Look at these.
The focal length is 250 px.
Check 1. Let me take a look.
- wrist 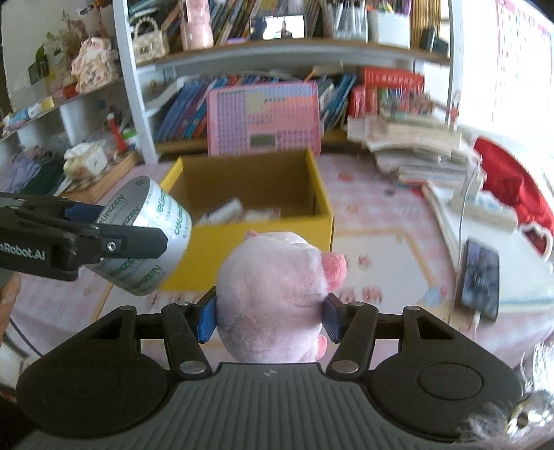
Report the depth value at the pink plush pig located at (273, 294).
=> 11.3 centimeters
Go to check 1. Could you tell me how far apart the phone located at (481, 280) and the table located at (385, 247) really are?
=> 17.7 centimeters
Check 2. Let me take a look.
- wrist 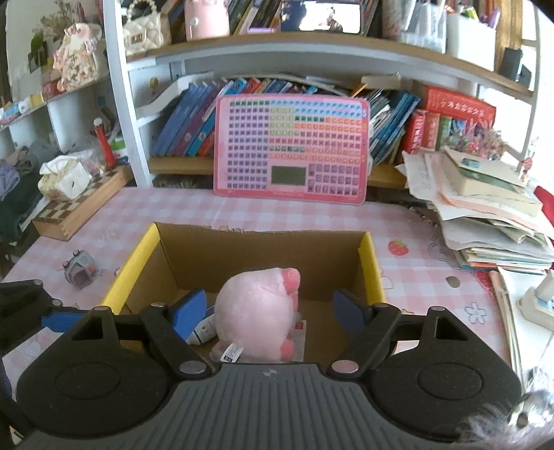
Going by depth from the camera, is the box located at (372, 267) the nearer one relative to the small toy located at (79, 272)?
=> yes
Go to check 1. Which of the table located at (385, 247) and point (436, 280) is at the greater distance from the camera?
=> the table located at (385, 247)
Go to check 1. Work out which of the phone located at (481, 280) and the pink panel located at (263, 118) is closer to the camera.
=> the phone
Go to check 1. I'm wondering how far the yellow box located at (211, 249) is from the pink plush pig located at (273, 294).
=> 19.9 centimeters
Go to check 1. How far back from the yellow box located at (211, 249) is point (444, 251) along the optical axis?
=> 7.5 centimeters
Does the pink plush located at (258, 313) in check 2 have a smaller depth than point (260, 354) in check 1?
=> no
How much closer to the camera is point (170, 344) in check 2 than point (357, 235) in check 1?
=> 36.3 centimeters
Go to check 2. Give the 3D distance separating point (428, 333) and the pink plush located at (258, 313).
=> 14.8 centimeters
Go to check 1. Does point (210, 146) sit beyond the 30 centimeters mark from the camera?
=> yes
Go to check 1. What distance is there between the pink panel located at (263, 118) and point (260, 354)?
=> 67.9 centimeters
